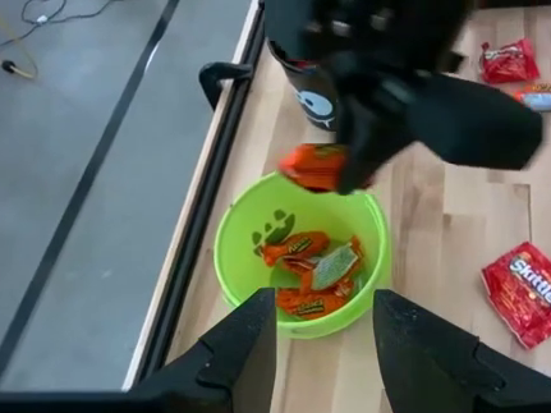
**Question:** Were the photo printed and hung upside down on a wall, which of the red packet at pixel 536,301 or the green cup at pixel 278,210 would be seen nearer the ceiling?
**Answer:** the red packet

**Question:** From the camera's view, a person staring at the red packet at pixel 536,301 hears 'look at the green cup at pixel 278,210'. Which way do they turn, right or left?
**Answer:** left

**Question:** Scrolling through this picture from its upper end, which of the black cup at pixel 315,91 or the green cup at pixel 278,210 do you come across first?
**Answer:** the black cup

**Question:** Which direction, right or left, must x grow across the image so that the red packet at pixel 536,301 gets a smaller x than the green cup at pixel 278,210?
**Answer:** left

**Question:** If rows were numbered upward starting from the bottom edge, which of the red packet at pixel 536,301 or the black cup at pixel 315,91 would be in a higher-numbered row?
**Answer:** the black cup

